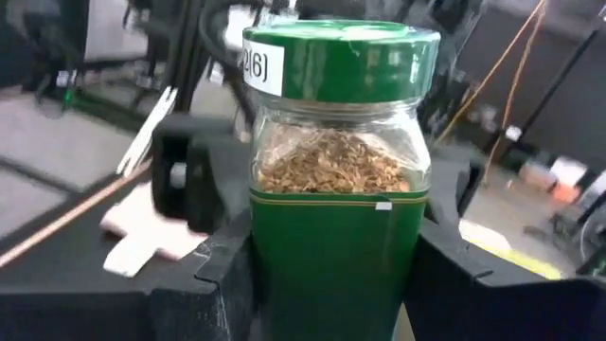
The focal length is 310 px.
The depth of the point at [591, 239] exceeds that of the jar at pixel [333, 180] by 296.5 centimeters.
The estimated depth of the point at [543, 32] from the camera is 340.5 centimeters.
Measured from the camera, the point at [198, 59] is 50.9 centimeters away.
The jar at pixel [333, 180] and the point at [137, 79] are 334.5 centimeters apart.
